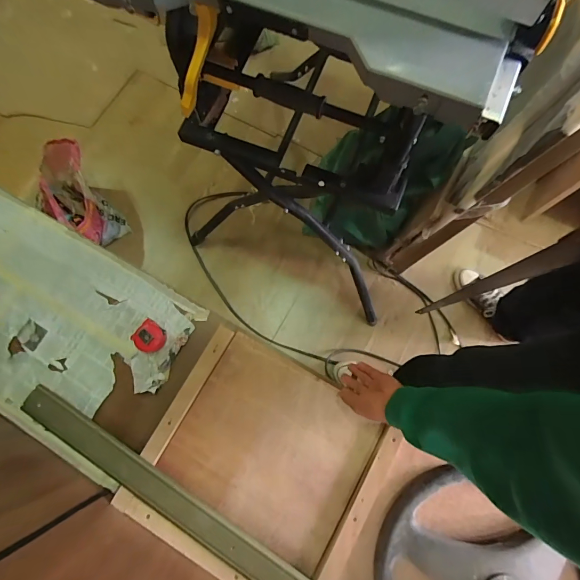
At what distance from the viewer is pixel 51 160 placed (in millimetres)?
1098

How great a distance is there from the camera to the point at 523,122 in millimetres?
619

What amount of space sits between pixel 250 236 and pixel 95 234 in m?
0.51

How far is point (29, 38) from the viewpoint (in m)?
1.23

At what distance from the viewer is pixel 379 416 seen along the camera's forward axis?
0.59 m

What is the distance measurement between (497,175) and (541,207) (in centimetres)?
65.7

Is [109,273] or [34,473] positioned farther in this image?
[109,273]

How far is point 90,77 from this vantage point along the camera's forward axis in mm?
1340

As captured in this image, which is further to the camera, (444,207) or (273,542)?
(444,207)

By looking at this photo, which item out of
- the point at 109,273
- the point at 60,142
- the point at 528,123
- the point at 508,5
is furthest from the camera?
the point at 60,142

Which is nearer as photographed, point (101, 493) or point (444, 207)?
point (101, 493)

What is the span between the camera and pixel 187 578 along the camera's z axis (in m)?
0.60

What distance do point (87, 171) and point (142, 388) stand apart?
894mm

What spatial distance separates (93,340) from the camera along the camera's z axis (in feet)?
2.56

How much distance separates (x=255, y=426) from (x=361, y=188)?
52.3cm

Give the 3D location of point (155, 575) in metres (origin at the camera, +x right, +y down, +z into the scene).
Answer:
(-0.218, 0.462, 0.569)

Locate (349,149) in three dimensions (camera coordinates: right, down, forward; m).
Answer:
(0.178, -0.418, 1.044)

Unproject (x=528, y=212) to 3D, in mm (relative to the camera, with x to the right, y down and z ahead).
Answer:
(812, -264, 1195)

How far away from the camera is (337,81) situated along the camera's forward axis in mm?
1141

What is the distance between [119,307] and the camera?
2.614 feet

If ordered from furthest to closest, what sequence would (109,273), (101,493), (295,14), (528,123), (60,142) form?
(60,142) → (109,273) → (101,493) → (528,123) → (295,14)

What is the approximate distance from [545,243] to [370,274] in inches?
23.70

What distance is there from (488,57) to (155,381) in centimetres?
76.4
